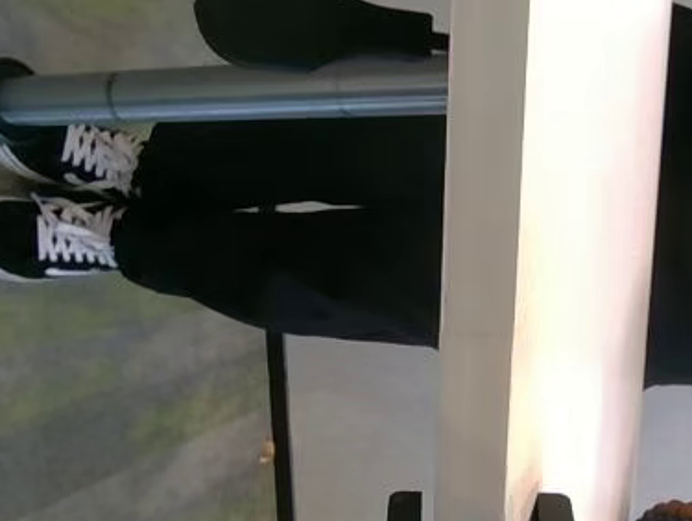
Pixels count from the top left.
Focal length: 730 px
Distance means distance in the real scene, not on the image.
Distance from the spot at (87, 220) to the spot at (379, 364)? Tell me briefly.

Roughly 65 centimeters.

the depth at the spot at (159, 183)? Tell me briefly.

Close to 101 centimeters.

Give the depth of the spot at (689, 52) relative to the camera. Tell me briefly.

Around 67 centimeters.

